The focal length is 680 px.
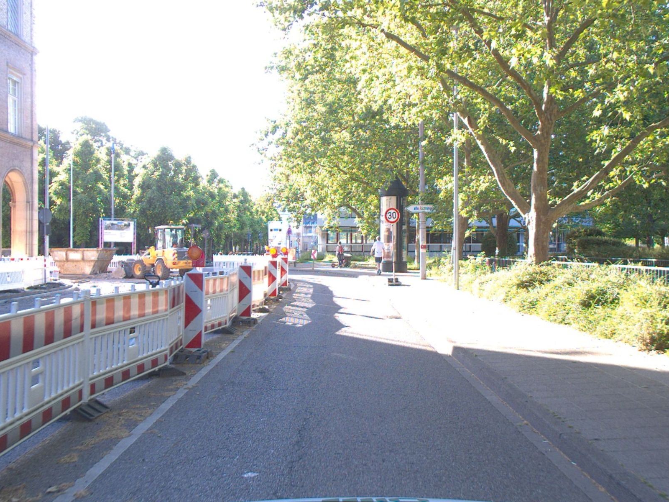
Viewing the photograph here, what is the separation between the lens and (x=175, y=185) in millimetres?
55338

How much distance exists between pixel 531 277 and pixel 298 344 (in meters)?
7.73

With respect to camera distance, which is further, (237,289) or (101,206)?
(101,206)

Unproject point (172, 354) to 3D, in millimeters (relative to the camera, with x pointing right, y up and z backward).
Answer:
(-2159, -1307, -8998)

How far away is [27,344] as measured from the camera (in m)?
4.86

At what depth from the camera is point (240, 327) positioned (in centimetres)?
1348

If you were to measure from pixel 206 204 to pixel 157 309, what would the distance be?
56267mm

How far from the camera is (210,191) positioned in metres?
70.7

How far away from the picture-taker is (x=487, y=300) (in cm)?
1787

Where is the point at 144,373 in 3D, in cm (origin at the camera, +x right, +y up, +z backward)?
(-211, -129, -751)

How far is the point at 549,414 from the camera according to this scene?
5.97m

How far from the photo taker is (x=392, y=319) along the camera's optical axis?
51.1ft

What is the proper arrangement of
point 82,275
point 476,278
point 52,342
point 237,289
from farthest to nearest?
point 82,275
point 476,278
point 237,289
point 52,342

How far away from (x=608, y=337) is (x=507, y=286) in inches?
264

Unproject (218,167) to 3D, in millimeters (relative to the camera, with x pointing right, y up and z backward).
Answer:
(-13150, 9085, -76751)

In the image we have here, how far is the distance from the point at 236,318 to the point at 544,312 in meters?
6.39

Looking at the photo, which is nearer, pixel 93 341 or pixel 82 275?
pixel 93 341

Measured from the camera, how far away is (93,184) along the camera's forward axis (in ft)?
187

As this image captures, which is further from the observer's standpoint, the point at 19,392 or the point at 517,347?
the point at 517,347

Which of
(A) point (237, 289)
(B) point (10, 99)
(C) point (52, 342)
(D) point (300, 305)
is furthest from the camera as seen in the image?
(B) point (10, 99)

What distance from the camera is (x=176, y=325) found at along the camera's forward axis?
9.07 meters

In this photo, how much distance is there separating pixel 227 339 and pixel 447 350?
3698mm

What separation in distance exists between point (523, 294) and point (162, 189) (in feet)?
143
